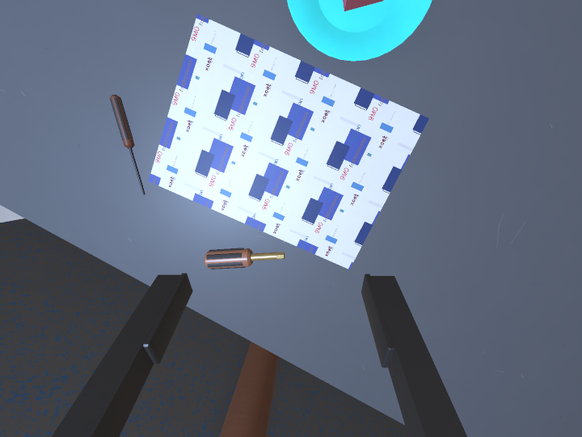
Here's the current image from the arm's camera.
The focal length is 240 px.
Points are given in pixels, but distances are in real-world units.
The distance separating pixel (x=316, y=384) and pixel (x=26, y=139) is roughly 808 mm.
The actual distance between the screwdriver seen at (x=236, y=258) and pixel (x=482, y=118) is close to 340 mm.
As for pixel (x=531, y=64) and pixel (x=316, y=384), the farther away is pixel (x=316, y=384).
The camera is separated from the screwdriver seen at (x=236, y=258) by 316 mm.
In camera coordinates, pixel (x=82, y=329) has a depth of 503 mm.
